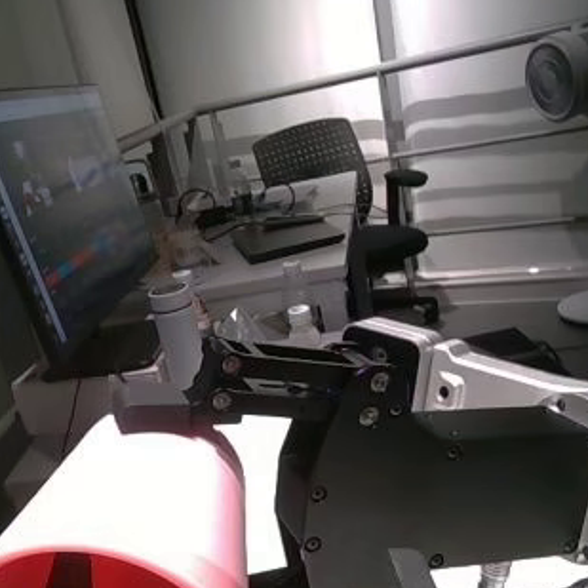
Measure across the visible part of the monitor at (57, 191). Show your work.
True span: about 36.6 cm
Edges: (16, 89), (107, 313)
Span in pixels = sqrt((107 - 16)^2 + (313 - 89)^2) = 242 px
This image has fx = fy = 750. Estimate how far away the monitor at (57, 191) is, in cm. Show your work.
Distance = focal length * true span / span in pixels = 750 * 36.6 / 242 = 113.4 cm
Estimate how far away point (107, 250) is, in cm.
130.5
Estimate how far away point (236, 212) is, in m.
2.222
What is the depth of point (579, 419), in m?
0.241
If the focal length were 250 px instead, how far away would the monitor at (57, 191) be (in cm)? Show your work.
Distance = focal length * true span / span in pixels = 250 * 36.6 / 242 = 37.8 cm
